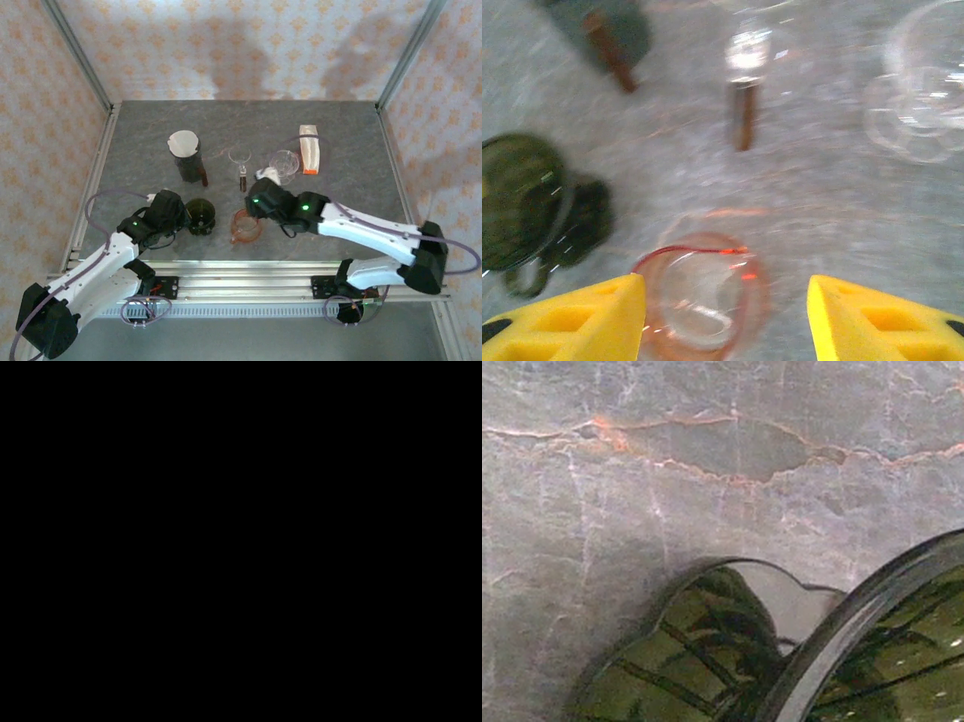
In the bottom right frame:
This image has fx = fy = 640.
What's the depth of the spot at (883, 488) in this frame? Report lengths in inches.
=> 7.5 inches.
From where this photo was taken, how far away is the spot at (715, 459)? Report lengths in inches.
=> 6.6 inches.
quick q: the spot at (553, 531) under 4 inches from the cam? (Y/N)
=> N.
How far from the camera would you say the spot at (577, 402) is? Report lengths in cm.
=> 15.1 centimeters.
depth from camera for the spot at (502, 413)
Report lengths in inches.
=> 5.6 inches.
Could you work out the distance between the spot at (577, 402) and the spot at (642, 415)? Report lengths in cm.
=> 1.6 centimeters.
